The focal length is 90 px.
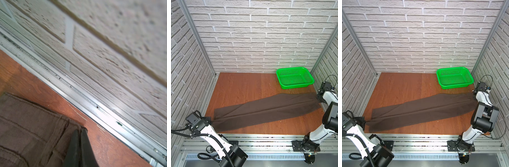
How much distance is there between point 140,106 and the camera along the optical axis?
14.2cm

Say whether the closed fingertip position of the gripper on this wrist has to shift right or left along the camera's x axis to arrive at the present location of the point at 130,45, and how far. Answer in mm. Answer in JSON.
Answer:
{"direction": "right", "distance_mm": 39}

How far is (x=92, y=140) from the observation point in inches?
7.90

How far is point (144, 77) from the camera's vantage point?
89 millimetres

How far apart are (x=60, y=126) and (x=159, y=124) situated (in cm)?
17.4

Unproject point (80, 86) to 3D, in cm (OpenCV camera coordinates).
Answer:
(-0.9, 0.7, 26.5)

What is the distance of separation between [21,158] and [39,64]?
0.203 meters

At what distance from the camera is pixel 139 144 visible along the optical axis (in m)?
0.264

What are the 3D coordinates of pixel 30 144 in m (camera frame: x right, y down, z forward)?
(-0.100, 0.107, 0.175)

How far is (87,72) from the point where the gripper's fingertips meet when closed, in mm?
91

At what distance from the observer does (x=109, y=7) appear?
5.6 centimetres

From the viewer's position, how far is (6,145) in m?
0.166

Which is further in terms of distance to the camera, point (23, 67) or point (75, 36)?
point (23, 67)

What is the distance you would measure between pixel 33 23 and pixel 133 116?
241 millimetres

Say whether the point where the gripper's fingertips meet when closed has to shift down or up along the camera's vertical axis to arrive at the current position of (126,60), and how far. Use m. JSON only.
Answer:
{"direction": "up", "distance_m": 0.068}

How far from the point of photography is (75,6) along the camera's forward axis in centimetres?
6.9

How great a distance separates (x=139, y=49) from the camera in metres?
0.068

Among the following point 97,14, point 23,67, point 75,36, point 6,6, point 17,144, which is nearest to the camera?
point 97,14

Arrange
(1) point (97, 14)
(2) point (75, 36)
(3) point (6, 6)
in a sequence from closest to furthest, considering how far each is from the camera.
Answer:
(1) point (97, 14), (2) point (75, 36), (3) point (6, 6)

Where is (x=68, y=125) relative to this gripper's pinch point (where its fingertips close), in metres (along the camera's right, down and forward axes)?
(-0.028, 0.031, 0.099)

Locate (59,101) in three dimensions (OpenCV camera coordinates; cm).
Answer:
(-5.3, 3.6, 20.4)

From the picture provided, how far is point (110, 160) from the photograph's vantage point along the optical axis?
199 millimetres

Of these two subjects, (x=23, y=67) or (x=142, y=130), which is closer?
(x=23, y=67)

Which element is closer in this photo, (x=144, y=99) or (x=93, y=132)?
(x=144, y=99)

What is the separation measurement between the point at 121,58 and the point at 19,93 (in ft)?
0.666

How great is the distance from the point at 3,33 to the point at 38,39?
0.608 ft

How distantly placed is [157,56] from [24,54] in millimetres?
297
